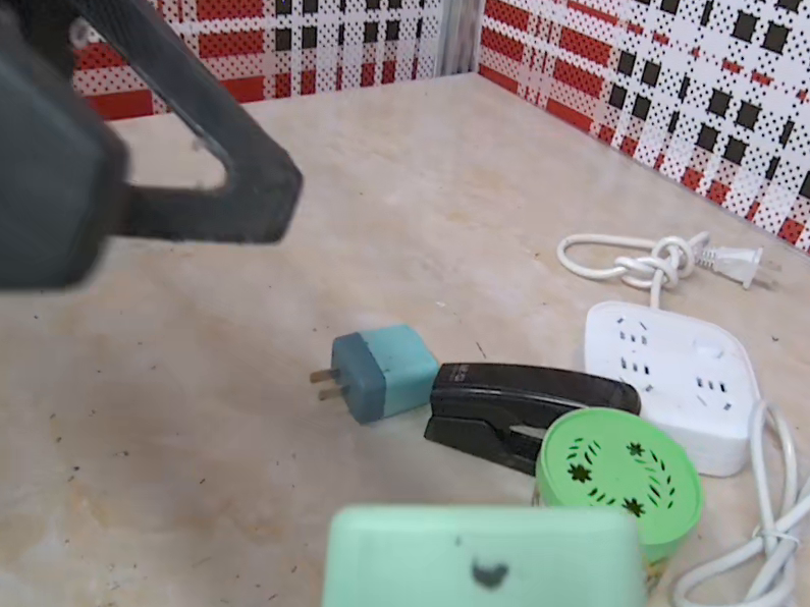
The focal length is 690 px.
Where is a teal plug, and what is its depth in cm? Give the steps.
Location: (383, 373)
Endpoints: (362, 332), (388, 416)
Size in the image = sqrt((388 - 362)^2 + (416 - 332)^2) = 88 px
Actual size ≈ 4.4 cm
Distance = focal length * actual size / size in the image = 690 * 4.4 / 88 = 34.5 cm
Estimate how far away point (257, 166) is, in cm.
13.9
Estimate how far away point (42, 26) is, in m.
0.14
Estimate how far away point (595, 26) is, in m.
0.73
